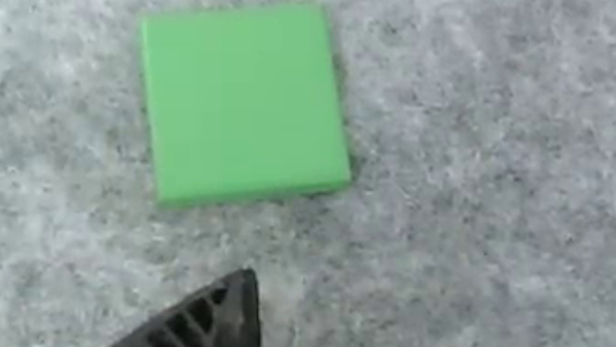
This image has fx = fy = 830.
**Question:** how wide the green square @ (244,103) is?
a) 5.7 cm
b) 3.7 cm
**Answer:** b)

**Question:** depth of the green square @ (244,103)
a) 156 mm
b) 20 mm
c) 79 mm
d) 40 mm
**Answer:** a)

